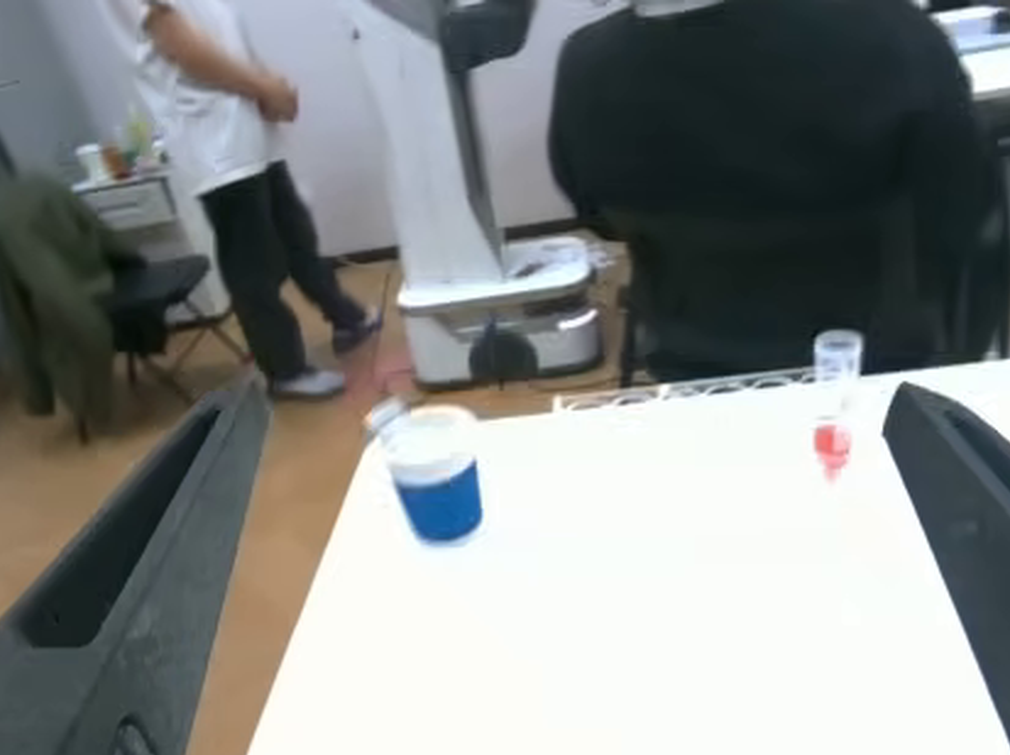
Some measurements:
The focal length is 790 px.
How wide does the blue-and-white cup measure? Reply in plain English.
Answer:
The breadth of the blue-and-white cup is about 6.4 cm.
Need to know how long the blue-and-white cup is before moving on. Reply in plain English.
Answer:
The physical length of the blue-and-white cup comes to roughly 10.4 cm.
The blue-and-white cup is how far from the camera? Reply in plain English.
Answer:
The range from the camera to the blue-and-white cup is 61.9 cm.
